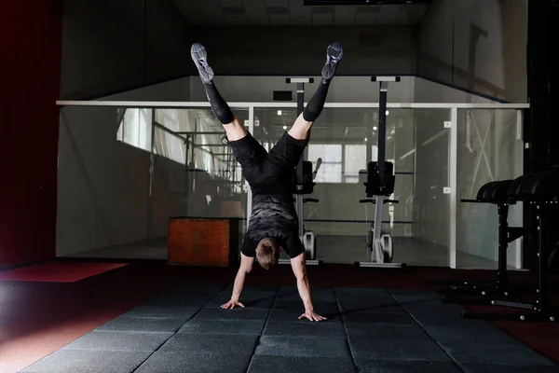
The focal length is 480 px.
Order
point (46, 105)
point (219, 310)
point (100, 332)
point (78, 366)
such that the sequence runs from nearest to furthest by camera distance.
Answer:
point (78, 366), point (100, 332), point (219, 310), point (46, 105)

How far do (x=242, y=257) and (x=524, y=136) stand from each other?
4.59 m

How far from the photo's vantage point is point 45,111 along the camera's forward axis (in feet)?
21.2

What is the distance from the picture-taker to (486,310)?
3.90m

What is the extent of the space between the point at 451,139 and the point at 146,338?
17.0 feet

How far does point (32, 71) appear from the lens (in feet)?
19.9

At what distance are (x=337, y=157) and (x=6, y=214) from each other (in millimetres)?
4657

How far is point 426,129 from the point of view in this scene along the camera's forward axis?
25.8 feet

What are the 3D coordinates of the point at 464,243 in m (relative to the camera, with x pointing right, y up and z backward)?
(2.89, -0.90, -7.45)

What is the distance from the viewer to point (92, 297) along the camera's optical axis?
168 inches

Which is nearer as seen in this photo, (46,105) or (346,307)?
(346,307)

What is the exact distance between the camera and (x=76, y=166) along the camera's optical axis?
7184mm

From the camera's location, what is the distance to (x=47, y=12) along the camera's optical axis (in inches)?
251

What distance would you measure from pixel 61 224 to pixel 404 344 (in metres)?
5.63

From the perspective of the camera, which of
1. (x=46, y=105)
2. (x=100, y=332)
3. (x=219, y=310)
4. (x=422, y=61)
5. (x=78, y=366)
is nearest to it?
(x=78, y=366)

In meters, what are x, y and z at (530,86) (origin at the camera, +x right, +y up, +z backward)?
(3.33, 1.33, -6.33)

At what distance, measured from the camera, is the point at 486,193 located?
4363 mm

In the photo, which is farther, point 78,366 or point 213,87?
point 213,87

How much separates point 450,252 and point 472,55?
3323 millimetres

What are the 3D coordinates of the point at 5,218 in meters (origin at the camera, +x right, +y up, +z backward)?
(-3.19, -0.37, -5.54)

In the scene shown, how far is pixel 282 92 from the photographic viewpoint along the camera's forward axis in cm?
824

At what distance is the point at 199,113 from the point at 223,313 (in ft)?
15.2
